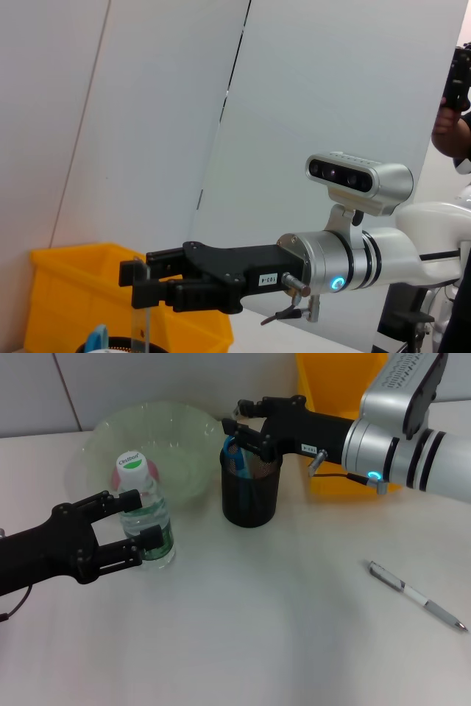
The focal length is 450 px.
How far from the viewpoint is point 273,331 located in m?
0.791

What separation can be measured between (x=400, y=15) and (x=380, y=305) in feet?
1.754

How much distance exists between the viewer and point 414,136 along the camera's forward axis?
0.820 meters

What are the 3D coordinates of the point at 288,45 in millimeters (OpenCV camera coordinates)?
(114, -260, 878)

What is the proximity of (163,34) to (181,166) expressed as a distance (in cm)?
25.2

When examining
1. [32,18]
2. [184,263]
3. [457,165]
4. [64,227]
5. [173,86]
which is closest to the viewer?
[184,263]

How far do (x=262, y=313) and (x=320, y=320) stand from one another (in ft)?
0.372

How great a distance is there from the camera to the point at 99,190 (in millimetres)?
614

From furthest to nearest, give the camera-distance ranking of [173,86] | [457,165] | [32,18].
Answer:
[457,165] → [173,86] → [32,18]

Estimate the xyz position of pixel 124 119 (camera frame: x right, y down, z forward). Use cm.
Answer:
(-14.7, -8.2, 62.4)

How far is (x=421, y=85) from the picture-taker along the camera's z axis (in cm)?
81.5

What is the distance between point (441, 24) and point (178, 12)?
472 millimetres

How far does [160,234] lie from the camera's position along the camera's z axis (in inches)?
32.27

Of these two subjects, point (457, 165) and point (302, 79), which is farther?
point (457, 165)

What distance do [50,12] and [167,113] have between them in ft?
0.926

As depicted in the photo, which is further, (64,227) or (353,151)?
(353,151)

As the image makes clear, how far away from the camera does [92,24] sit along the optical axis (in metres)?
0.520

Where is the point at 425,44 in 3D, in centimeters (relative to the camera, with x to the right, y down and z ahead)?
(35.0, -24.2, 81.2)

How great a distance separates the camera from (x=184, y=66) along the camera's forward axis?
73.3 centimetres

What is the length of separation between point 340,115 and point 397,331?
1.151 m

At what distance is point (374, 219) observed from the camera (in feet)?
2.747

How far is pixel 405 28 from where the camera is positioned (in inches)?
32.28
